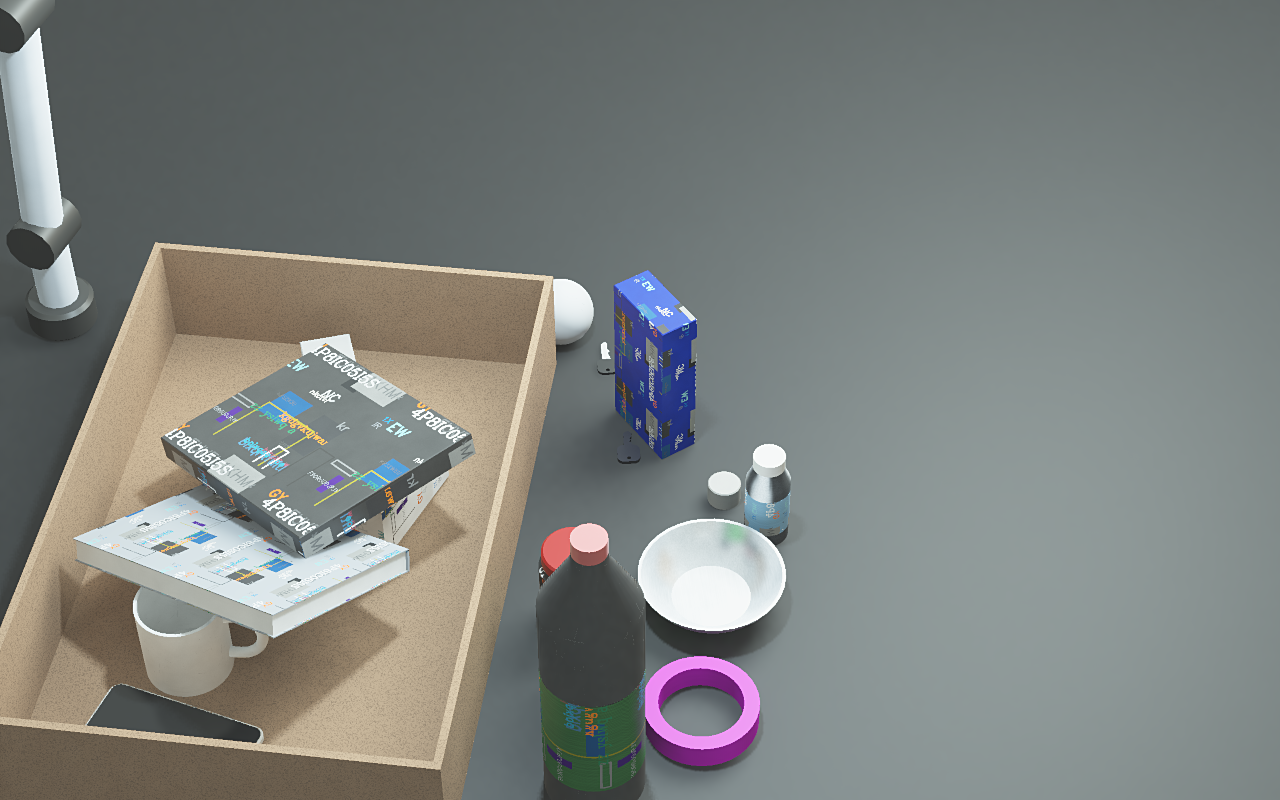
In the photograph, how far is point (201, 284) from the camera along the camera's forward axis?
2.499m

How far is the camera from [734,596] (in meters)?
2.301

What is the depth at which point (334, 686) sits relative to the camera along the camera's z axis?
2228 mm

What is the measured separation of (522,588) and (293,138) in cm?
71.7

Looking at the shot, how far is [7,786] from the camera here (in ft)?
6.942

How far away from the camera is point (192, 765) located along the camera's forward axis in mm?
2059

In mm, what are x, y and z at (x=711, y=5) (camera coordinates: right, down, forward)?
(85, -468, 2957)

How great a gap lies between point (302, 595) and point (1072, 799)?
683 millimetres

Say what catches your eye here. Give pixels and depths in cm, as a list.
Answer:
- book (236, 562): 217.8 cm

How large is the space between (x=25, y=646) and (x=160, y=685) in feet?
0.409

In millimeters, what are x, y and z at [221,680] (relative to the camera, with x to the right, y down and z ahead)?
(-374, 251, 2229)

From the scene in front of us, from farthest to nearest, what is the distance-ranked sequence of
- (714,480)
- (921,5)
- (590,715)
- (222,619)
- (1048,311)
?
(921,5) → (1048,311) → (714,480) → (222,619) → (590,715)

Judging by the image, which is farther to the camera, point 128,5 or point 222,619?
point 128,5

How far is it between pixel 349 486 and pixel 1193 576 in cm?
78.6

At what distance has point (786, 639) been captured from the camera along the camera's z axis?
2.269 metres

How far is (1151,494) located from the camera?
2.396 metres

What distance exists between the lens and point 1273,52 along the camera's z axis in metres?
2.890
